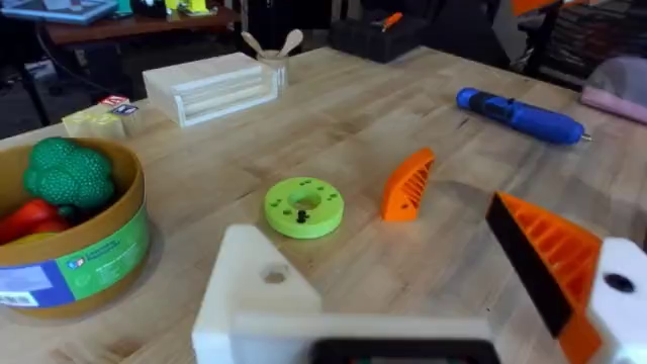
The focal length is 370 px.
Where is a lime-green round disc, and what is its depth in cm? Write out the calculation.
Pixel: (304, 201)
Opposite edges: (264, 207), (343, 207)
Span in the image = 343 - 264 = 79 px
True span ≈ 8.7 cm
Distance = focal length × true span / span in the image = 370 × 8.7 / 79 = 40.7 cm
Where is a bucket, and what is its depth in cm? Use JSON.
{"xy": [68, 271], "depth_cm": 26.3}
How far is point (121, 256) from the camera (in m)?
0.29
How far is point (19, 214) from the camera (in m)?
0.30
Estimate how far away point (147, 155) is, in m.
0.50
